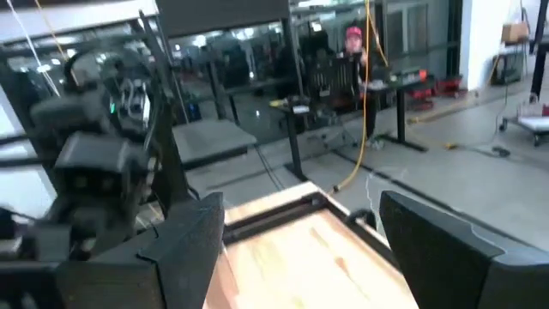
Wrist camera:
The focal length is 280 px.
From where this photo was taken, how far away is the spot at 233,258?
2.2 feet.

Measure the straight-line distance from the spot at 461,39 to the spot at 489,235.
18.6 feet.

Calculate the distance from the spot at 494,120 to the spot at 233,258.
14.1 feet.

